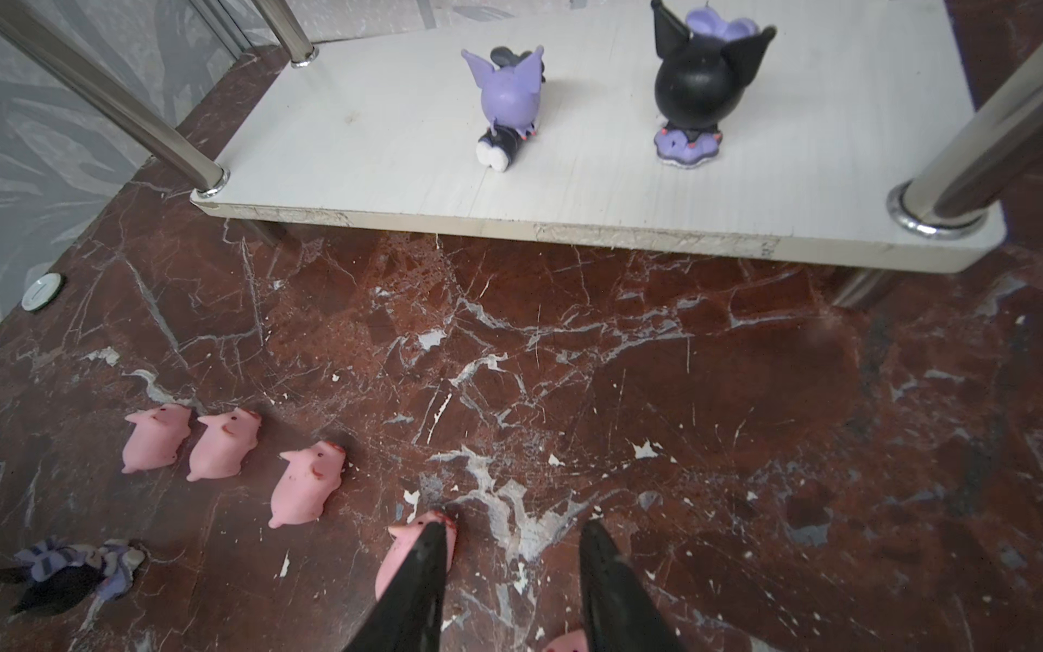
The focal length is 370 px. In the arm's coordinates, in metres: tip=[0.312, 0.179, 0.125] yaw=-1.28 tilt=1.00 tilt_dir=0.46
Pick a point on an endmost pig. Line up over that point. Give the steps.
Endmost pig: pixel (309, 481)
Spot straight below the gripper: (567, 546)
Offset right in the picture: about -0.146 m
Offset up in the picture: about 0.031 m
Picture right, in the arm's axes = (cos(yaw), sin(yaw)) = (cos(-1.28), sin(-1.28)) = (0.287, -0.958)
Picture up, in the arm's axes = (-sin(yaw), cos(yaw)) = (0.958, 0.287)
Move = offset right * picture right + offset up * picture up = -0.146 * (0.287, -0.958) + 0.031 * (0.958, 0.287) = (-0.012, 0.149) m
New position = tip + move = (0.312, 0.179) + (-0.012, 0.149) = (0.300, 0.328) m
Distance to move = sqrt((-0.012)^2 + 0.149^2) = 0.149 m
Lined up already (within 0.02 m)? 0.149 >= 0.02, so no
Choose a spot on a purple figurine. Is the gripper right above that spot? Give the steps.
Purple figurine: pixel (508, 87)
Spot straight below the gripper: (567, 546)
Offset right in the picture: about -0.005 m
Offset up in the picture: about 0.211 m
Picture right, in the arm's axes = (cos(yaw), sin(yaw)) = (cos(-1.28), sin(-1.28)) = (0.287, -0.958)
Picture up, in the arm's axes = (-sin(yaw), cos(yaw)) = (0.958, 0.287)
Move = offset right * picture right + offset up * picture up = -0.005 * (0.287, -0.958) + 0.211 * (0.958, 0.287) = (0.201, 0.065) m
New position = tip + move = (0.312, 0.179) + (0.201, 0.065) = (0.513, 0.244) m
Distance to move = sqrt(0.201^2 + 0.065^2) = 0.211 m
Lined up (within 0.02 m)? 0.211 >= 0.02, so no
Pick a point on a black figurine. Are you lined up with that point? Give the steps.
Black figurine: pixel (711, 50)
Spot straight below the gripper: (567, 546)
Offset right in the picture: about 0.087 m
Offset up in the picture: about 0.165 m
Picture right, in the arm's axes = (cos(yaw), sin(yaw)) = (cos(-1.28), sin(-1.28)) = (0.287, -0.958)
Picture up, in the arm's axes = (-sin(yaw), cos(yaw)) = (0.958, 0.287)
Move = offset right * picture right + offset up * picture up = 0.087 * (0.287, -0.958) + 0.165 * (0.958, 0.287) = (0.183, -0.036) m
New position = tip + move = (0.312, 0.179) + (0.183, -0.036) = (0.495, 0.143) m
Distance to move = sqrt(0.183^2 + (-0.036)^2) = 0.187 m
Lined up (within 0.02 m)? 0.187 >= 0.02, so no
